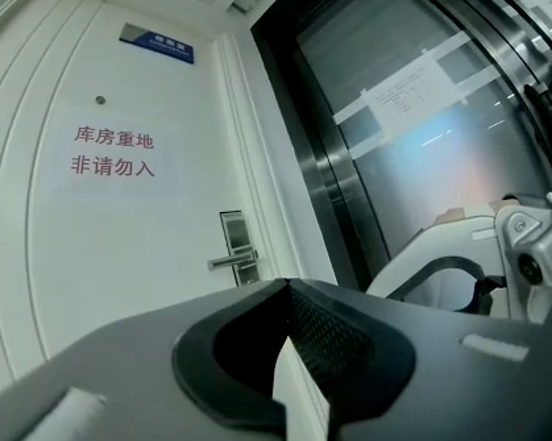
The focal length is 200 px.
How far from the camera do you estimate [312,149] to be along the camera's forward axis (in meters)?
0.783

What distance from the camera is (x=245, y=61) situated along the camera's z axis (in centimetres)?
78.8

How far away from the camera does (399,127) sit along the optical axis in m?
0.614

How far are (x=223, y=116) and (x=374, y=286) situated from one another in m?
0.699

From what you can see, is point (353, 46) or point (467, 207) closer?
point (467, 207)

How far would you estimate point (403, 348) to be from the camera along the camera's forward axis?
5.1 cm

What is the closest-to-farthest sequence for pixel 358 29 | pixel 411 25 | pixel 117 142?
pixel 117 142
pixel 411 25
pixel 358 29

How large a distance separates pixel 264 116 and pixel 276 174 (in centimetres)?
27.9

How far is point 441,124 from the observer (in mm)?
508

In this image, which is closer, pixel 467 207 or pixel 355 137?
pixel 467 207

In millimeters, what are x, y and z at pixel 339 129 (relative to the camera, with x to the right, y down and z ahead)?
(281, -397, 787)

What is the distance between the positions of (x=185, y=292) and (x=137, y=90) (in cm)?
56.0

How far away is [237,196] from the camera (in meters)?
0.591

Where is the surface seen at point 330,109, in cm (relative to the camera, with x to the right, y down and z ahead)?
(25.0, -50.7, 80.2)

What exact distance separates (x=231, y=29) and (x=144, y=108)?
0.869 m

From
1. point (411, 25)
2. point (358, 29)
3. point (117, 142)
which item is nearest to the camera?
point (117, 142)

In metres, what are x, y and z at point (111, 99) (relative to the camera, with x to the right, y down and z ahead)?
(-0.439, -0.296, 0.374)

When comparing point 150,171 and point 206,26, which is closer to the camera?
point 150,171

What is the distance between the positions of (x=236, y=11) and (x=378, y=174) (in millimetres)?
1496

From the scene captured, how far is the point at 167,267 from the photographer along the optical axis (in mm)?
410

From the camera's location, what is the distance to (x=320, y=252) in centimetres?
73.0

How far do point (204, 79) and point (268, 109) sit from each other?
298 mm

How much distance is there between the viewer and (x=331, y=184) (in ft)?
2.642
